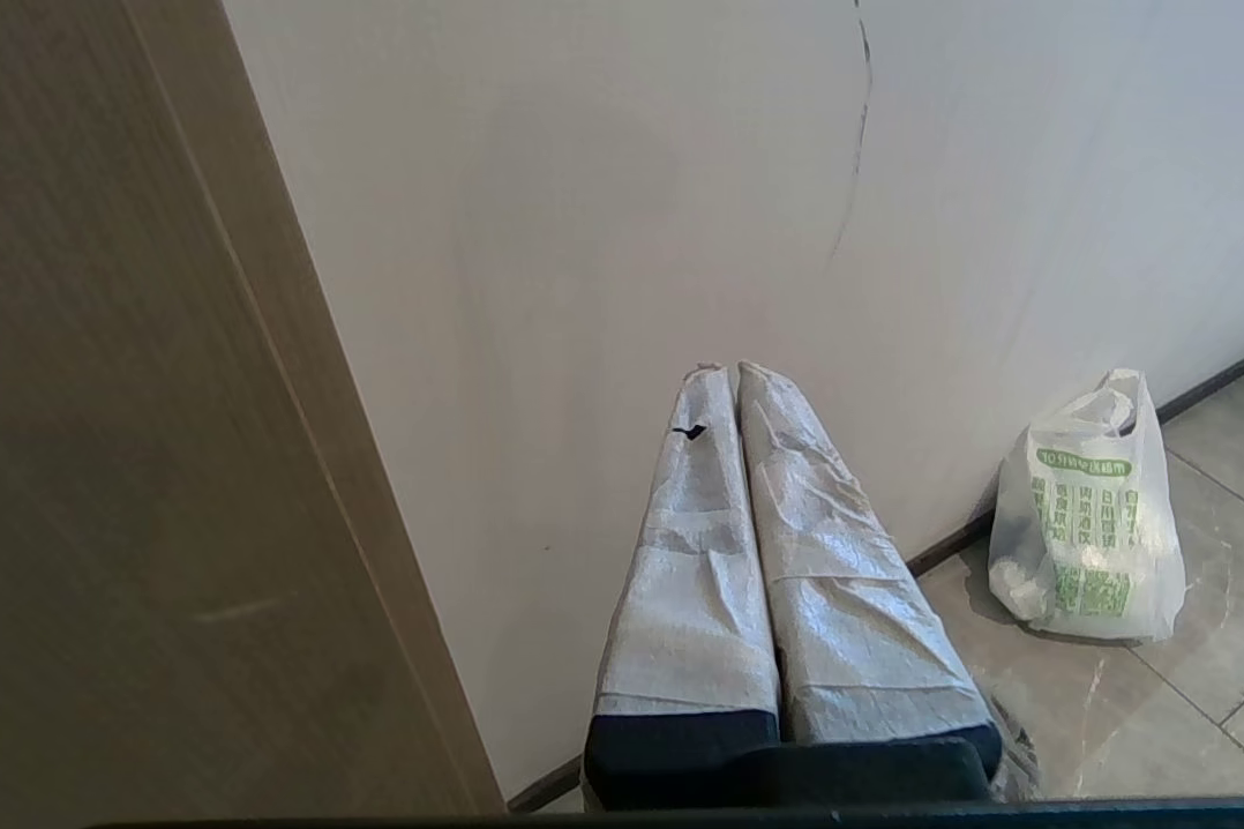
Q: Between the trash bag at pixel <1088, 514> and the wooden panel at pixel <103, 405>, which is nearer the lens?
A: the wooden panel
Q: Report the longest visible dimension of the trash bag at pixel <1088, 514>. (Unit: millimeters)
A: 319 mm
